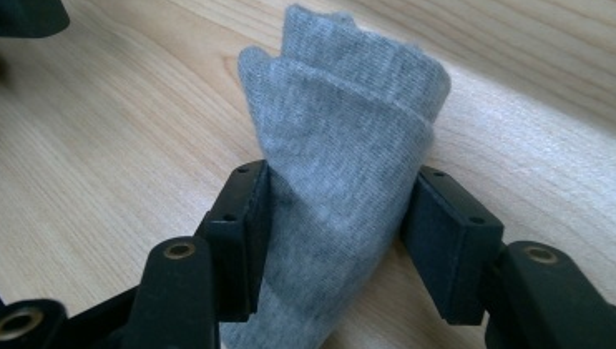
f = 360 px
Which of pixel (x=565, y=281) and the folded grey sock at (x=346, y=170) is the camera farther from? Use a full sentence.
Between pixel (x=565, y=281) and the folded grey sock at (x=346, y=170), the one lying at greater depth is the folded grey sock at (x=346, y=170).

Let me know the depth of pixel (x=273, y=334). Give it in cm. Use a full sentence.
The estimated depth of pixel (x=273, y=334) from the camera is 8.6 cm.

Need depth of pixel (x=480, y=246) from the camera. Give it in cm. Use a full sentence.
Looking through the camera, pixel (x=480, y=246) is about 6.8 cm away.

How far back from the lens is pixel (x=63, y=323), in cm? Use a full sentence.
From the viewpoint of this photo, pixel (x=63, y=323) is 5.4 cm away.

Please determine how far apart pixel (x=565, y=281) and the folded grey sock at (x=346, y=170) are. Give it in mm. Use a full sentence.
The real-world distance between pixel (x=565, y=281) and the folded grey sock at (x=346, y=170) is approximately 45 mm.

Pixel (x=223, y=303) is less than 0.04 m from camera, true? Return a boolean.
false

